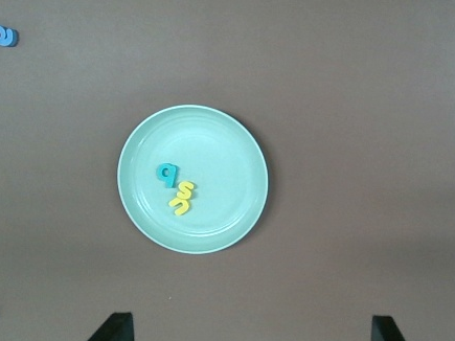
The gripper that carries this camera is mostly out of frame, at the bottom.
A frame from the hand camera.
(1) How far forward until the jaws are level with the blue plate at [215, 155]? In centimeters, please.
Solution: 38.8 centimeters
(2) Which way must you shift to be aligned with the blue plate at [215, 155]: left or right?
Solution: Left
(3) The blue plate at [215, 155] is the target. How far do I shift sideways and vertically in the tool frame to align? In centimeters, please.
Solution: 7.5 centimeters to the left, 4.5 centimeters up
